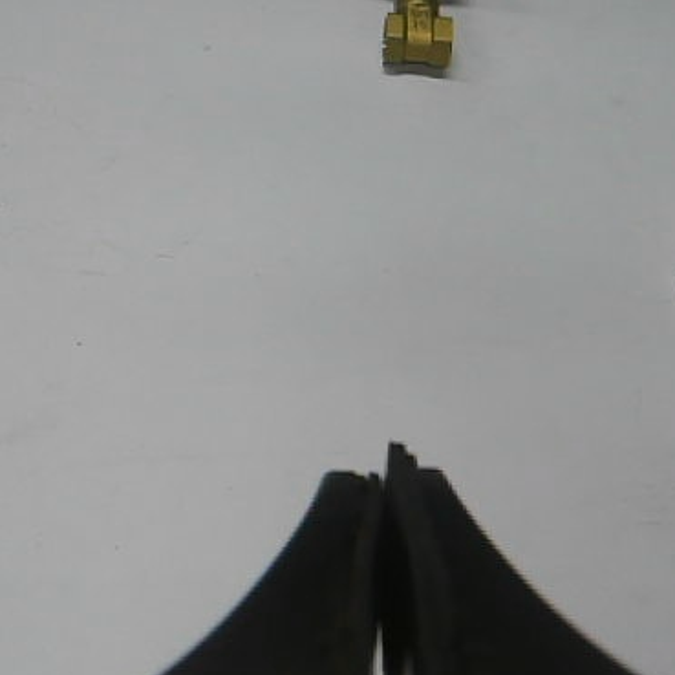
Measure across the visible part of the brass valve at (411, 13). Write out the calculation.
True size ≈ 2.9 cm
Endpoints: (391, 12), (449, 17)
Apparent size = √((449 - 391)² + (17 - 12)²) = 58 px
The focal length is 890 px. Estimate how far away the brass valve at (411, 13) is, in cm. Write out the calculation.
Distance from the camera = focal length · true size / apparent size = 890 · 2.9 / 58 = 44.5 cm
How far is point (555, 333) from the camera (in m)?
0.381
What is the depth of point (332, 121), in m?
0.438
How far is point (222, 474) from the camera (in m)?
0.332
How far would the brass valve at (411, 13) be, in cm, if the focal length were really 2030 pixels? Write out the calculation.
Distance from the camera = focal length · true size / apparent size = 2030 · 2.9 / 58 = 101.5 cm
